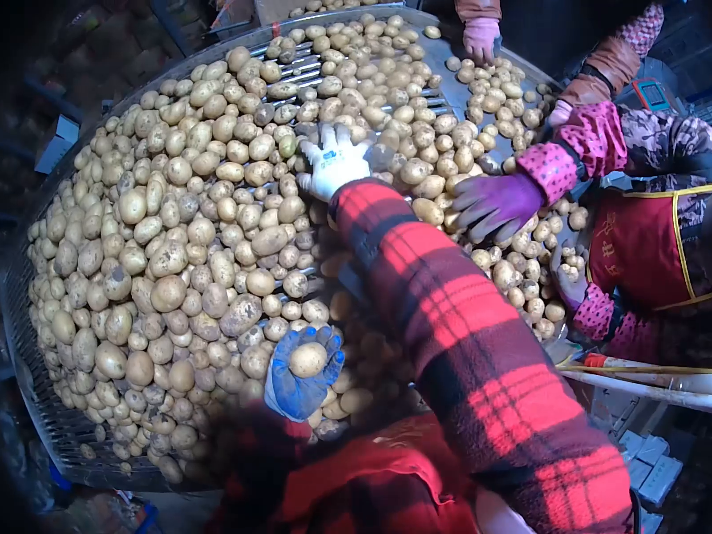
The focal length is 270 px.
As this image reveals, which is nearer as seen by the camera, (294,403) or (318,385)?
(294,403)

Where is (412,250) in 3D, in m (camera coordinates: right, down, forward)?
(0.053, -0.016, 0.255)

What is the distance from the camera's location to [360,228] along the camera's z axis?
306 millimetres

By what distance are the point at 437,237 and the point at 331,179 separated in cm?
19.7

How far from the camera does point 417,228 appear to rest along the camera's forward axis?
0.27 m

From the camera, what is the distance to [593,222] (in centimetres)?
50.6

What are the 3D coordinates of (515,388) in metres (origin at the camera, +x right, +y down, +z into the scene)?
(0.103, 0.079, 0.143)

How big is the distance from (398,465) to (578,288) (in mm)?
521

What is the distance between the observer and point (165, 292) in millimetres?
339

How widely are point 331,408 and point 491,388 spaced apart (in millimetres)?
376

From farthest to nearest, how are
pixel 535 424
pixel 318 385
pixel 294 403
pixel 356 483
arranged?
pixel 318 385
pixel 294 403
pixel 356 483
pixel 535 424

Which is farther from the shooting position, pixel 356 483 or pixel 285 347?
pixel 285 347

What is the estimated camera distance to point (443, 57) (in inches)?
21.70

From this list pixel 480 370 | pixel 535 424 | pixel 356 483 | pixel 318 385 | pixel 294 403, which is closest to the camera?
pixel 535 424

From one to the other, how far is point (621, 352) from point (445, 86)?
75.2cm

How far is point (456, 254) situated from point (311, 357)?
9.31 inches

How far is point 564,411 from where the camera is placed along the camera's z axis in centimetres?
12.4

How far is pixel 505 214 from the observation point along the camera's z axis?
386mm

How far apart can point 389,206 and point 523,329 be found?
0.637ft

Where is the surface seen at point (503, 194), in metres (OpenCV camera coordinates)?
(0.234, -0.121, 0.384)

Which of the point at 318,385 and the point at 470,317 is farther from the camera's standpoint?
the point at 318,385

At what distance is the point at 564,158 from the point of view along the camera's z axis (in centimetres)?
33.4

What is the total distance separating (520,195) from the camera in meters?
0.38
